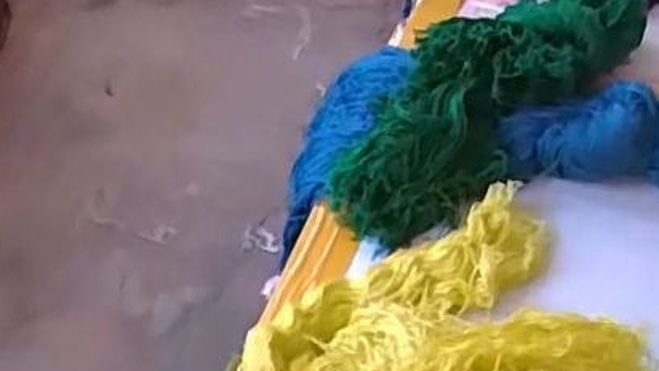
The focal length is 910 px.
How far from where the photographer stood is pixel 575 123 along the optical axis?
0.72m

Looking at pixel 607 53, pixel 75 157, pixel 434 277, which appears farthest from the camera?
pixel 75 157

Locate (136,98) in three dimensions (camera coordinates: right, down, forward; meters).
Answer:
(-0.376, -0.171, 1.803)

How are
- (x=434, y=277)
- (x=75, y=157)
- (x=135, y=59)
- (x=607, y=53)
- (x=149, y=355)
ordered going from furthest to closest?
(x=135, y=59) > (x=75, y=157) > (x=149, y=355) > (x=607, y=53) > (x=434, y=277)

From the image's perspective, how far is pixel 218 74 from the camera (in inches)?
78.31

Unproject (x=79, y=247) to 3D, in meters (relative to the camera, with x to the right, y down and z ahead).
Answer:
(-0.431, 0.106, 1.610)

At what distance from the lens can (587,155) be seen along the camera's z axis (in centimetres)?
70.5

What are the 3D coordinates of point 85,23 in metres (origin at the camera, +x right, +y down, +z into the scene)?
(-0.525, -0.351, 1.993)

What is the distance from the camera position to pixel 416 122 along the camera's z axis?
0.69m

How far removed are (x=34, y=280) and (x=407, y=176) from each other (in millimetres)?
1056

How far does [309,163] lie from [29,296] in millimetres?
961

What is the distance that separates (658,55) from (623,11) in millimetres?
102

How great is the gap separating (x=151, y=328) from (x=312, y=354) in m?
0.92

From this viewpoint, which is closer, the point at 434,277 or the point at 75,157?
the point at 434,277

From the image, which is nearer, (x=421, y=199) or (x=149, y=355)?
(x=421, y=199)

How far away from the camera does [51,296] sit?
1.54 meters

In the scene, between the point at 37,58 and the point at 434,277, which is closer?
the point at 434,277

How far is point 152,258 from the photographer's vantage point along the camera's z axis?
5.133 ft

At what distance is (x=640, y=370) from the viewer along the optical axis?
1.833 ft

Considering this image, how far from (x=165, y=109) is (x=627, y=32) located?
1135 mm

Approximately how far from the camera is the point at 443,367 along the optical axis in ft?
1.64

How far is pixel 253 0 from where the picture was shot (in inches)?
82.07

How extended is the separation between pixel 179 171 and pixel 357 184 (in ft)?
3.35
